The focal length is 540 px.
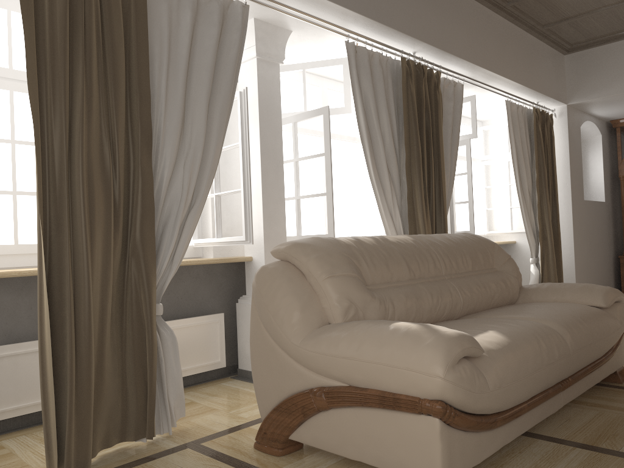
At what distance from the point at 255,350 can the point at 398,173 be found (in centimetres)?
202

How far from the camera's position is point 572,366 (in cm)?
243

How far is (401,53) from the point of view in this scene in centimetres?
415

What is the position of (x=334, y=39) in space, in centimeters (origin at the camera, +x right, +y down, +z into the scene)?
(16, -137, 382)

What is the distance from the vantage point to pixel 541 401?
2218 mm

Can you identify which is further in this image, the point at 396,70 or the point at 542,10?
the point at 542,10

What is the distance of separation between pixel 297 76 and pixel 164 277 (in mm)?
2434

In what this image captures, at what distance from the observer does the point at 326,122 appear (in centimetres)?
364

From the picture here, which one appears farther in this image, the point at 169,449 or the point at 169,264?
the point at 169,264

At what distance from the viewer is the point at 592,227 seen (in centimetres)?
647

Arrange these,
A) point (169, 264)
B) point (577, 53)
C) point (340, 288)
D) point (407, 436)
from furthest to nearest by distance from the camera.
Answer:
point (577, 53) > point (169, 264) > point (340, 288) > point (407, 436)

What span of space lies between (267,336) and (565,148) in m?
5.01

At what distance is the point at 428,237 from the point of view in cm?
305

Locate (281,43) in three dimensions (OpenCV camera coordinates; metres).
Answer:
(-0.20, -1.27, 3.60)

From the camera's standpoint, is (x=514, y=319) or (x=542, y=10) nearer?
(x=514, y=319)

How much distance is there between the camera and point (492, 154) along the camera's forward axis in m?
6.64

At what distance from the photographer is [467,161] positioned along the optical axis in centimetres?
509

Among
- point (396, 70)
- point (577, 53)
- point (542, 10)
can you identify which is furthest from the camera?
point (577, 53)

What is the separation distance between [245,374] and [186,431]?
0.97 metres

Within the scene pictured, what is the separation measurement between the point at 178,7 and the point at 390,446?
7.28 ft

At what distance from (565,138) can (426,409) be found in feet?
17.2

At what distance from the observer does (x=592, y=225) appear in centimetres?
647

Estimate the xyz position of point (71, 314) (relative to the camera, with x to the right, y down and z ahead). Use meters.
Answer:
(-0.95, 0.32, 2.13)
